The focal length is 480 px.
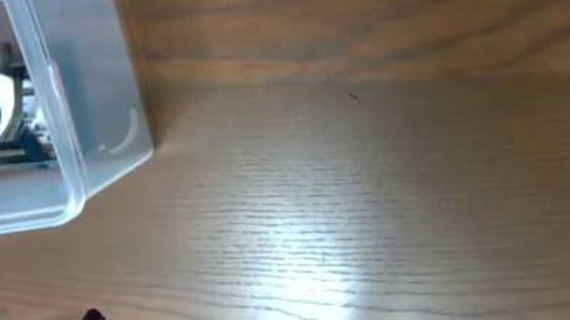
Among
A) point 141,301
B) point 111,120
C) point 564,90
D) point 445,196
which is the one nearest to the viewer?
point 564,90

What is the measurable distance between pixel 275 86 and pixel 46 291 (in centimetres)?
26.9

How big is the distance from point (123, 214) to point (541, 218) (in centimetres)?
29.6

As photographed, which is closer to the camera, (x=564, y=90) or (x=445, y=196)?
(x=564, y=90)

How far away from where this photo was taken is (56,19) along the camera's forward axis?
13.53 inches

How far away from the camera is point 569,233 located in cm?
28.4

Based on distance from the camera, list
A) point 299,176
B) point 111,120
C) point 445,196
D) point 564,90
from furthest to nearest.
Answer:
1. point 111,120
2. point 299,176
3. point 445,196
4. point 564,90

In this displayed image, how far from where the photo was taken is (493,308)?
12.21 inches

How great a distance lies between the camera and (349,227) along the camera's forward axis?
0.325 meters

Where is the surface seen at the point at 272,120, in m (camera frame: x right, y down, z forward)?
(-0.007, -0.026, 0.320)

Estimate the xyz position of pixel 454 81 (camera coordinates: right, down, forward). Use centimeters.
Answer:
(10.2, -4.7, 28.2)

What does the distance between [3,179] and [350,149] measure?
0.874 feet

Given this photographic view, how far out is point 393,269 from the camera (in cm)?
32.4

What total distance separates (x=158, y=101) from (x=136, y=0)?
6.5cm

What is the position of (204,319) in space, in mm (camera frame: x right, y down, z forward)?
(-63, 126, 379)

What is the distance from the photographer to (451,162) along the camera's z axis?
29.4 centimetres

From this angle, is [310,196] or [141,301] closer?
[310,196]

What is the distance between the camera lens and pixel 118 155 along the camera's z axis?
0.346m

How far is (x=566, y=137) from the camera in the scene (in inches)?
10.67

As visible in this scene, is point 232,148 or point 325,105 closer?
point 325,105

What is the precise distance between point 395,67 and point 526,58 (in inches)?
2.98

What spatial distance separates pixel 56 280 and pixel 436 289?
306 mm

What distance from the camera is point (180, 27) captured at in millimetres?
321
